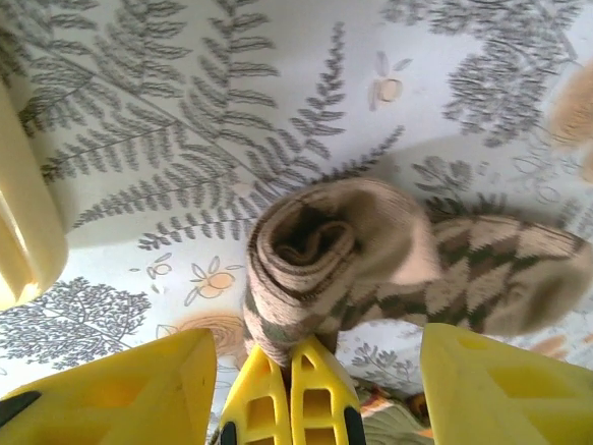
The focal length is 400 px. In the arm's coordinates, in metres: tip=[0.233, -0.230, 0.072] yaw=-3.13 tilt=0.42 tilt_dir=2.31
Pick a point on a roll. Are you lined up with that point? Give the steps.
Roll: pixel (313, 246)
Where the gripper would land: (265, 184)
Gap right in the picture ≈ 0.012 m
Gap up in the picture ≈ -0.017 m
Picture right, in the arm's axes = (cos(yaw), sin(yaw)) = (cos(-3.13), sin(-3.13)) = (-1.000, -0.012)
Picture up, in the arm's axes = (-sin(yaw), cos(yaw)) = (0.012, -1.000)
Move = gap right × picture right + gap up × picture up = 0.012 × (-1.000, -0.012) + (-0.017) × (0.012, -1.000) = (-0.012, 0.017) m
Target = tip + move = (0.233, -0.230) + (-0.012, 0.017) = (0.221, -0.213) m
Length of the move = √((-0.012)² + 0.017²) = 0.021 m
Lined up (within 0.02 m)? 0.021 ≥ 0.02, so no
